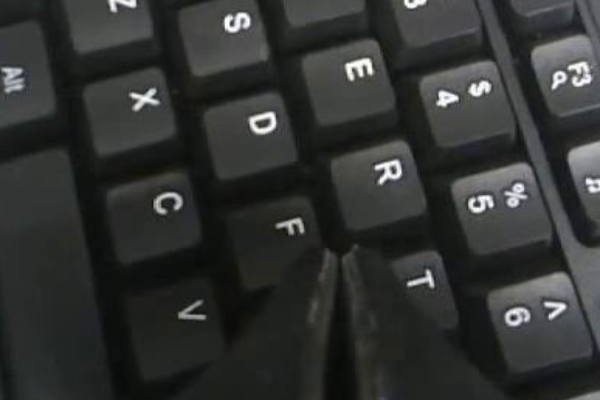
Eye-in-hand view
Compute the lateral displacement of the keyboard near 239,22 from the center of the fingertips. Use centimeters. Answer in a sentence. Taken left-right from the claw, the keyboard near 239,22 is located 1.7 cm left.
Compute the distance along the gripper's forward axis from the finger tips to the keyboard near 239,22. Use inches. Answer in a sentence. Along where the gripper points, the separation between its tips and the keyboard near 239,22 is 1.2 in.
